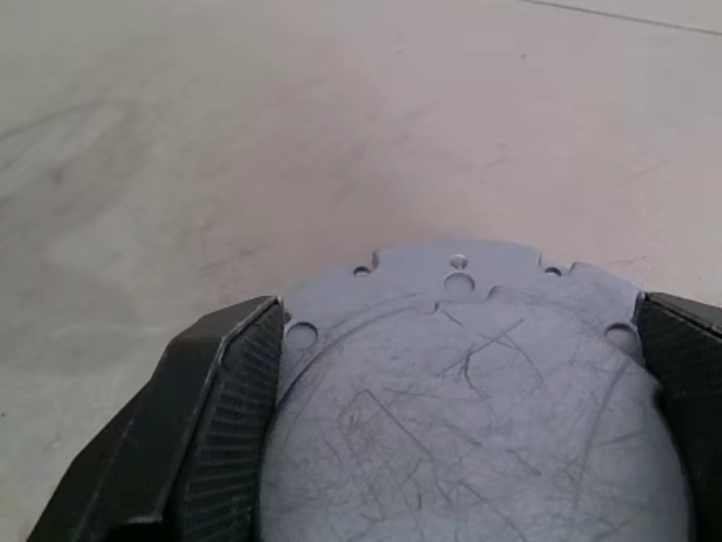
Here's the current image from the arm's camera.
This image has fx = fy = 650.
the spot at [466, 258] minus the lid at [476, 433] depth: 2.3 cm
the spot at [653, 202] minus the spot at [248, 537] depth: 6.8 cm
the spot at [209, 169] minus the spot at [23, 423] depth: 5.1 cm
the spot at [23, 423] to the lid at [476, 433] straight line: 11.8 cm
depth at the spot at [607, 374]: 8.7 cm
the spot at [638, 460] distance to camera: 7.9 cm
